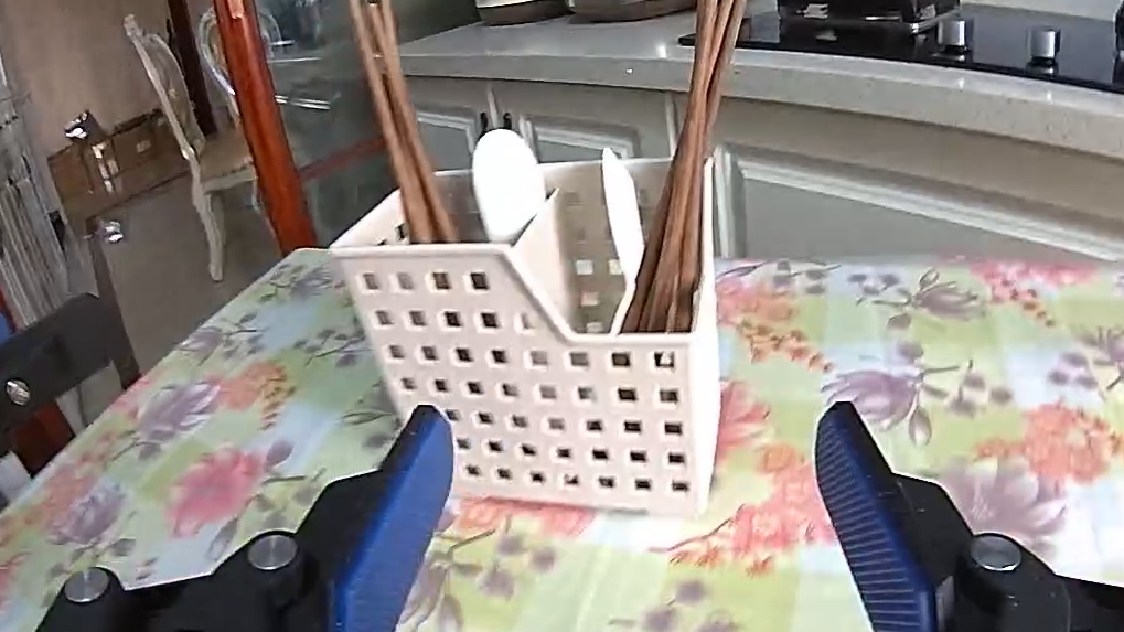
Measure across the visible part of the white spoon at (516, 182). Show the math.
True span: about 3.2 cm
Edge pixels: (474, 192), (543, 177)
Apparent span = sqrt((543 - 474)^2 + (192 - 177)^2) = 71 px
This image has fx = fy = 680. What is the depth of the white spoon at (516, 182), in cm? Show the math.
Depth = focal length * true span / apparent span = 680 * 3.2 / 71 = 30.6 cm
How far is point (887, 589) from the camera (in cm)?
8.2
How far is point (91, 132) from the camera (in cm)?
418.4
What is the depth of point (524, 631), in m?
0.253
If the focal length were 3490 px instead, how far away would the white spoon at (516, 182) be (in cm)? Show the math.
Depth = focal length * true span / apparent span = 3490 * 3.2 / 71 = 157.3 cm
